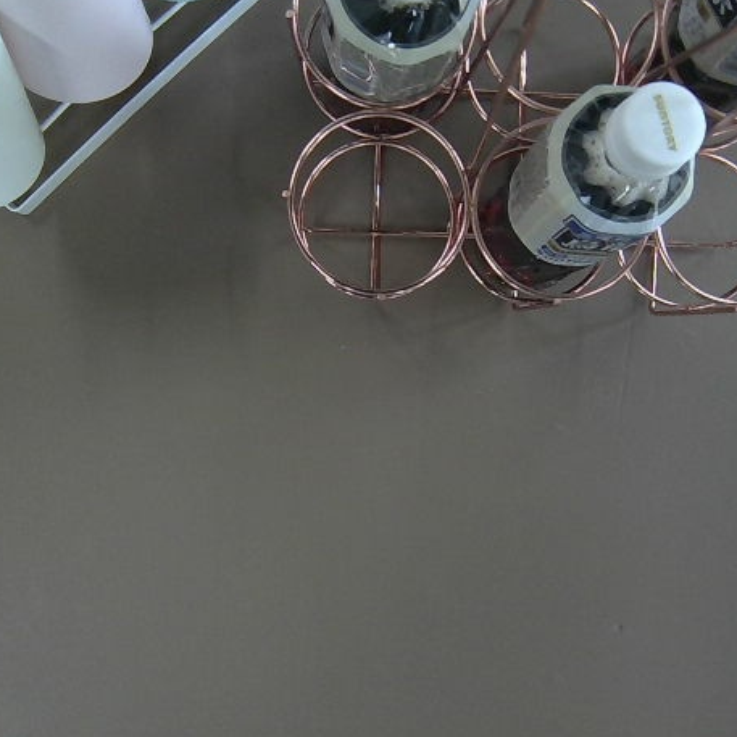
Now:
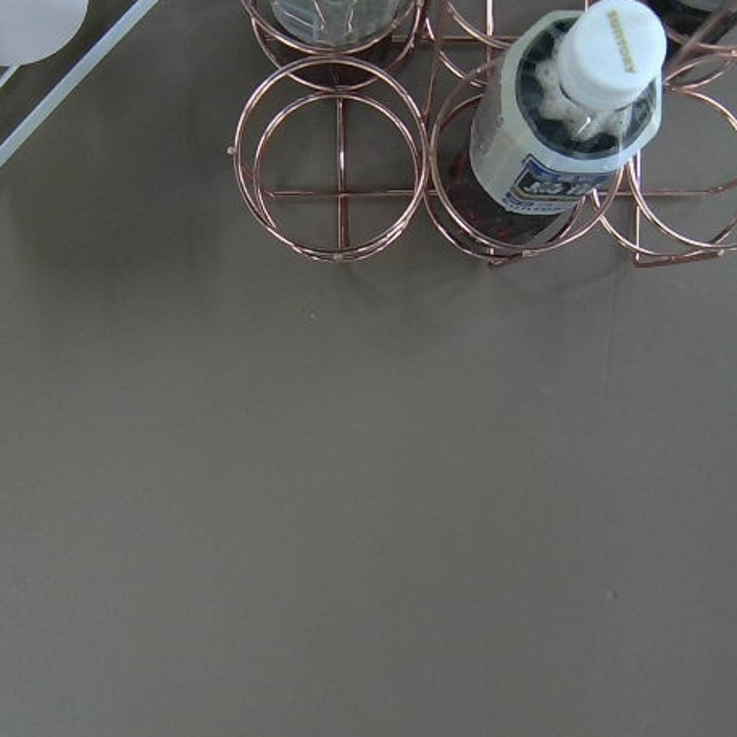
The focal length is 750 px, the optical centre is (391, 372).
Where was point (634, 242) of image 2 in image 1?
[651, 290]
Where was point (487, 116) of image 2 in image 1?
[530, 176]
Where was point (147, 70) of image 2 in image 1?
[197, 107]
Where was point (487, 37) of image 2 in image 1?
[521, 92]
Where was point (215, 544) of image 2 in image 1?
[237, 563]
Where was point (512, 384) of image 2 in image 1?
[530, 421]
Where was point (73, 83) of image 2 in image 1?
[126, 116]
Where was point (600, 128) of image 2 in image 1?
[639, 195]
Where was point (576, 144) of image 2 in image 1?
[616, 208]
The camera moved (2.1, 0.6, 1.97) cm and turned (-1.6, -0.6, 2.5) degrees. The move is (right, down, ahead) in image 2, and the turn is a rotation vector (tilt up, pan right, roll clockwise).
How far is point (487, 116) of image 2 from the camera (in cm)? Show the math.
Match in image 1: (530, 176)
Lens distortion: small
Without the rotation = (530, 176) rotated by (1.6, 0.6, -2.5) degrees = (530, 147)
Shift in x = 530 - 487 = 43 px
Pixels from centre = 530 - 391 = 139 px
Depth = (focal length * move right - pixels from centre * move ahead) / shift = (750 * 2.1 - 139 * 1.97) / 43 = (1575 - 273.83) / 43 = 1301.17 / 43 = 30.3 cm
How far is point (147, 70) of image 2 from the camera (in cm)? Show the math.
Match in image 1: (197, 107)
Lens distortion: small
Without the rotation = (197, 107) rotated by (1.6, 0.6, -2.5) degrees = (192, 93)
Shift in x = 192 - 147 = 45 px
Pixels from centre = 192 - 391 = -199 px
Depth = (focal length * move right - pixels from centre * move ahead) / shift = (750 * 2.1 - (-199) * 1.97) / 45 = (1575 - (-392.03)) / 45 = 1967.03 / 45 = 43.7 cm
